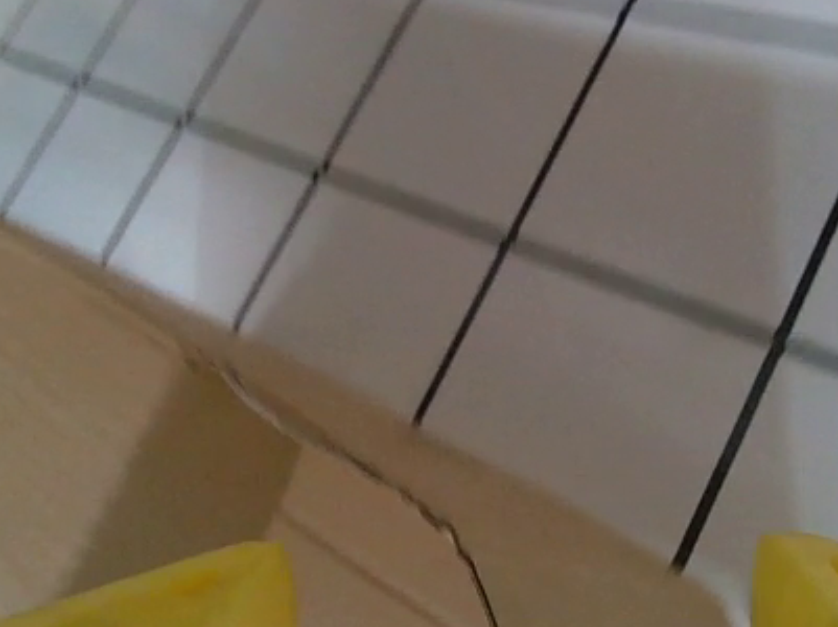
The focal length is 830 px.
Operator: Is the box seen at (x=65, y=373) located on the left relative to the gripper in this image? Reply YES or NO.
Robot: YES
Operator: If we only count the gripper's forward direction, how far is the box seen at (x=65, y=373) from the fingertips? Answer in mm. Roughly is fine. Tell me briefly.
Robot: It's 52 mm.
